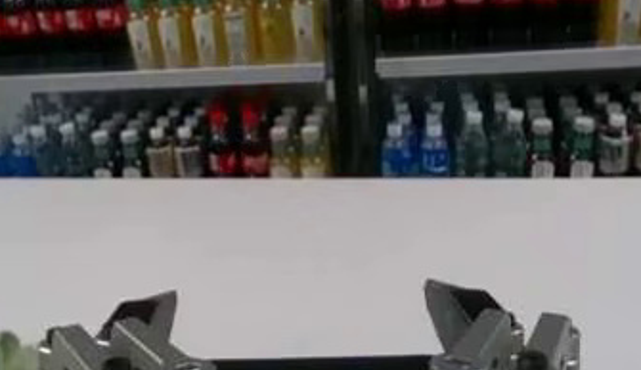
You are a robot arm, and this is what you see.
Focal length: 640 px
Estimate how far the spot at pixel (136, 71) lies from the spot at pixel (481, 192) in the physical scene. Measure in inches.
They're about 38.3in apart.
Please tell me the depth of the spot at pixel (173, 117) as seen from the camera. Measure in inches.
Depth: 59.9in.
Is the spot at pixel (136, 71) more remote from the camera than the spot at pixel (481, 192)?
Yep
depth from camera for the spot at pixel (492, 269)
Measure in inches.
Roughly 19.0in.
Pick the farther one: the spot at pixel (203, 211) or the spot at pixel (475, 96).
The spot at pixel (475, 96) is the more distant one.
